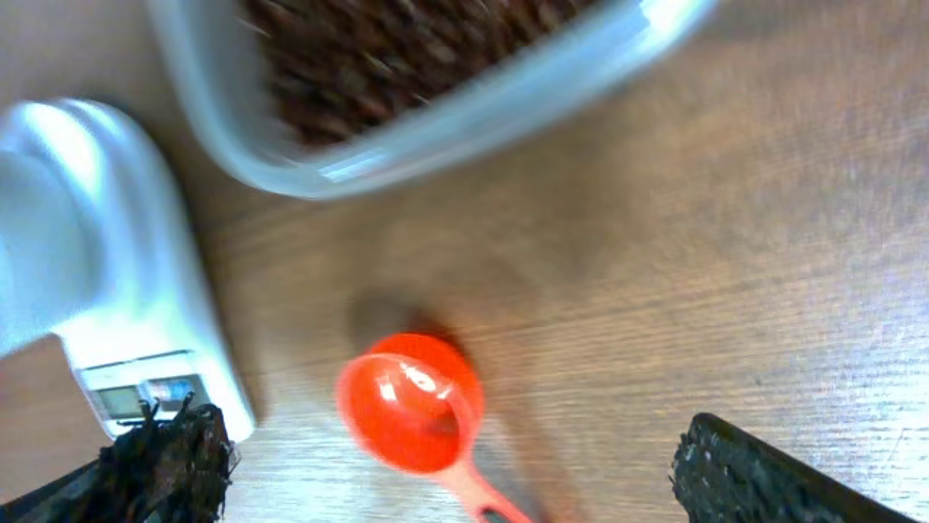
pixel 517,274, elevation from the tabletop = 0 in
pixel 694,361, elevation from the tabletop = 0 in
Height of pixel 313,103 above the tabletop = 2 in
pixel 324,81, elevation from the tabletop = 2 in
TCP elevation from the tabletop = 4 in
